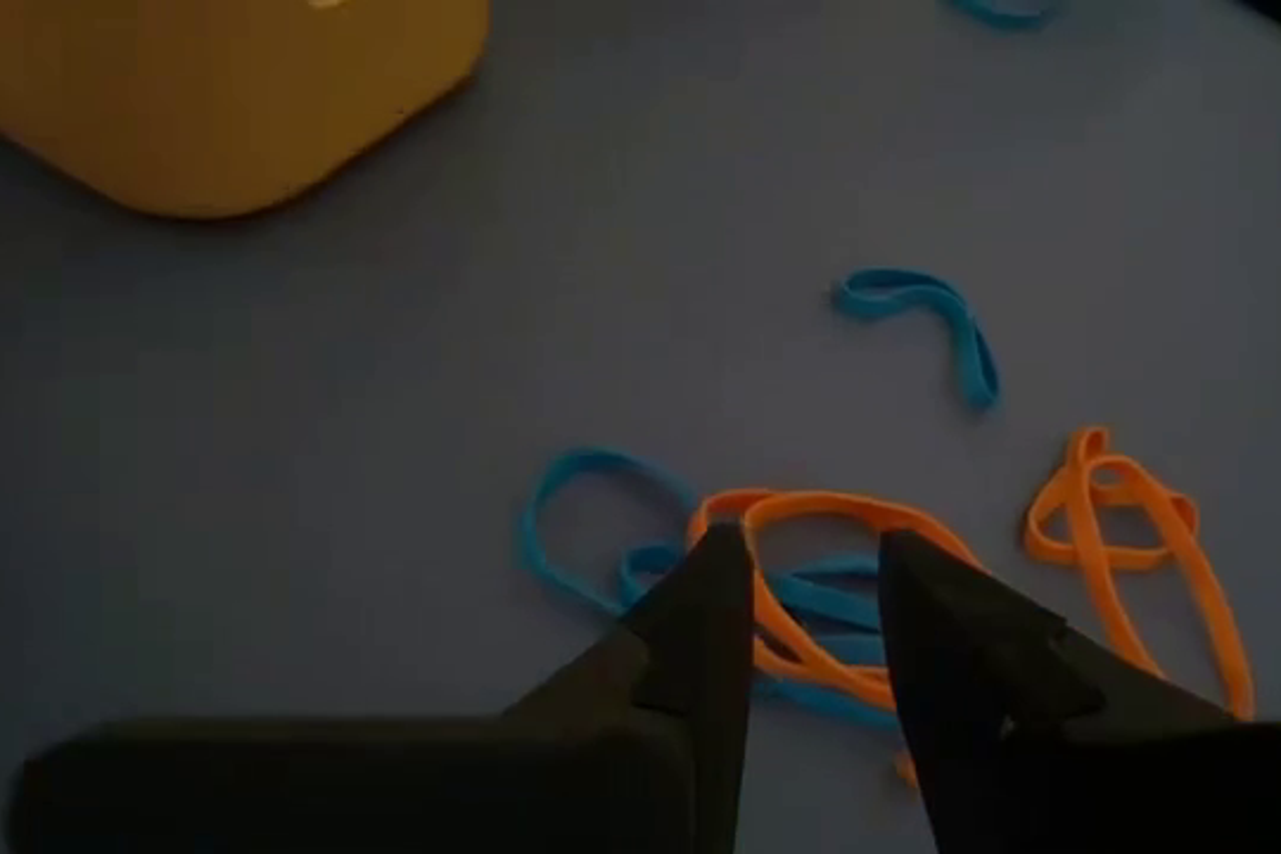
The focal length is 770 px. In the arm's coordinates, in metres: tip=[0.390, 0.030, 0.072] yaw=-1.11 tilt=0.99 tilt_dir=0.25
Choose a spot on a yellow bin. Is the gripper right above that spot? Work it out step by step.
Yellow bin: at (200, 103)
Where the gripper would land: (705, 698)
Offset right in the picture: about -0.120 m
Offset up in the picture: about 0.095 m
Picture right, in the arm's axes = (cos(yaw), sin(yaw)) = (cos(-1.11), sin(-1.11)) = (0.445, -0.896)
Picture up, in the arm's axes = (-sin(yaw), cos(yaw)) = (0.896, 0.445)
Move = offset right * picture right + offset up * picture up = -0.120 * (0.445, -0.896) + 0.095 * (0.896, 0.445) = (0.032, 0.150) m
Goal = tip + move = (0.390, 0.030) + (0.032, 0.150) = (0.422, 0.180) m
Distance to move = sqrt(0.032^2 + 0.150^2) = 0.153 m
Lined up (within 0.02 m)? 0.153 >= 0.02, so no
